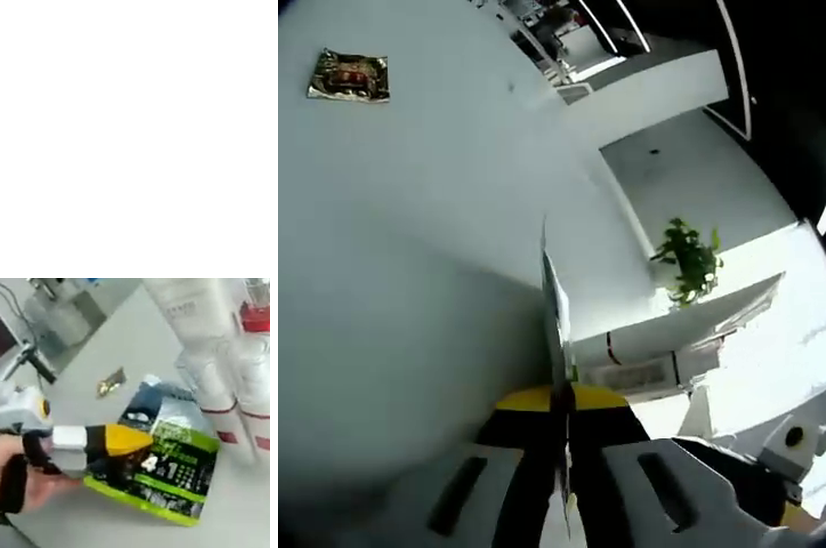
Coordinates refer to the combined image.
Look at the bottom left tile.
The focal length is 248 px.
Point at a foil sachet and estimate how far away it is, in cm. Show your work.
Pixel: (109, 384)
Opposite edges: (96, 394), (124, 374)
Size in the image = √((124 − 96)² + (394 − 374)²) = 34 px
Physical size ≈ 6.7 cm
Depth = focal length × physical size ÷ size in the image = 248 × 6.7 ÷ 34 = 48.9 cm
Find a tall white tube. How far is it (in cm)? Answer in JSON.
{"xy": [185, 284], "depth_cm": 14.1}
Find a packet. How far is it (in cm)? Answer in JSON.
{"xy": [165, 453], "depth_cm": 24.1}
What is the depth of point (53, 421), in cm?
52.9
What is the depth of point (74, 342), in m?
3.72
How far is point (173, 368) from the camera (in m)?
0.39
